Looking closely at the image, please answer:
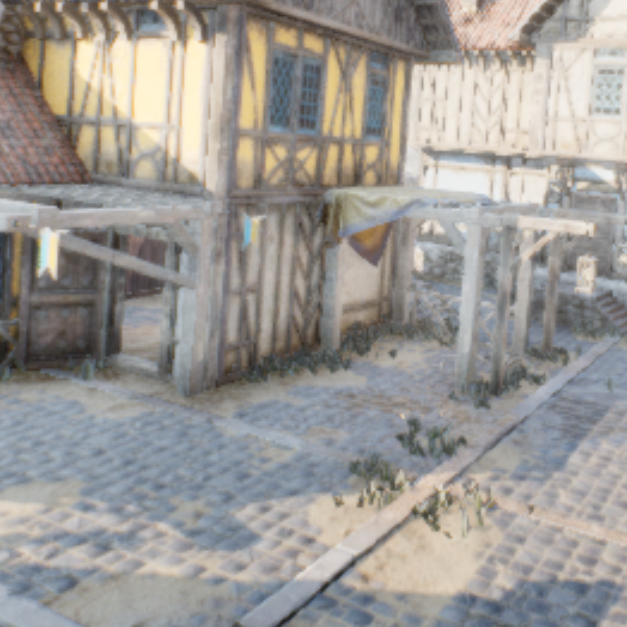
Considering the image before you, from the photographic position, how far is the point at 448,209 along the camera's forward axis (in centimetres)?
1275

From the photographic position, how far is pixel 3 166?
1213cm

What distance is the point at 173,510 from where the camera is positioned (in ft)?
28.8

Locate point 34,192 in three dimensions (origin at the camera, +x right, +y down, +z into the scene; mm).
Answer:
(-3885, -1834, 11511)

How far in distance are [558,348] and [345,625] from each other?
10335 mm

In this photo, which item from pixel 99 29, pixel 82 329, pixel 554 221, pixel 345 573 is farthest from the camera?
pixel 82 329

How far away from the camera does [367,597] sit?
7.28 metres

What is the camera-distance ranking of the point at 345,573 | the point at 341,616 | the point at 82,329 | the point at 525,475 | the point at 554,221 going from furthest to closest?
1. the point at 82,329
2. the point at 554,221
3. the point at 525,475
4. the point at 345,573
5. the point at 341,616

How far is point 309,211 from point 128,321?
4912mm

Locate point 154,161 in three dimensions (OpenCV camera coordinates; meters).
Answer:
(-2.45, -2.49, 12.39)

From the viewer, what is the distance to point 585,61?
18.1 meters

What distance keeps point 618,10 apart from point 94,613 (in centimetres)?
1720

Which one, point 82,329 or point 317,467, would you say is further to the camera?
point 82,329

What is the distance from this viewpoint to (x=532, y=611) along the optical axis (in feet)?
23.1

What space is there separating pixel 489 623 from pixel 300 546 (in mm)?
2031

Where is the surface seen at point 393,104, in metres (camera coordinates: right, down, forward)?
(1.67, -4.40, 15.36)

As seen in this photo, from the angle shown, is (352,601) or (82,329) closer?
(352,601)

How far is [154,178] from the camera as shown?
12.4 m

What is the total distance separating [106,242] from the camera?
517 inches

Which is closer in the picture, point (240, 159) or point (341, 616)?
point (341, 616)

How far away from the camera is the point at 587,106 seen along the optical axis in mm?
18197

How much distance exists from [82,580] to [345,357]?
761 cm

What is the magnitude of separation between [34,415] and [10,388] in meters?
1.23
